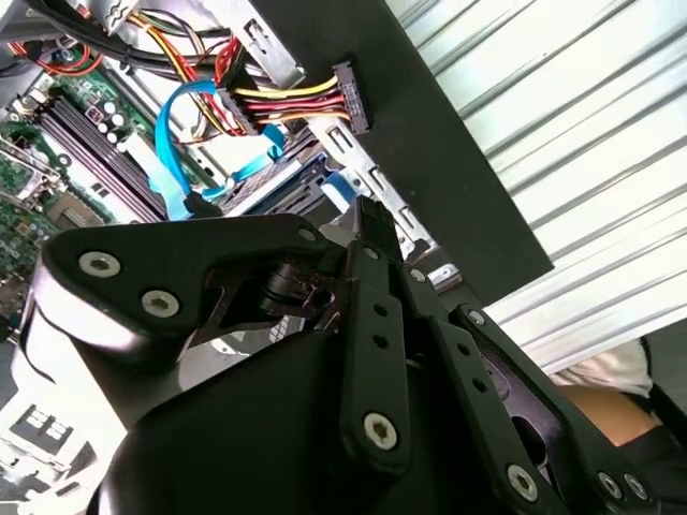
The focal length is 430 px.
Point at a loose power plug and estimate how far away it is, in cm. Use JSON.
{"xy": [349, 96], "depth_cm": 14.1}
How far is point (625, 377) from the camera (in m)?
0.710
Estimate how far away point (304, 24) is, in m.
0.146
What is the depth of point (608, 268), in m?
0.387
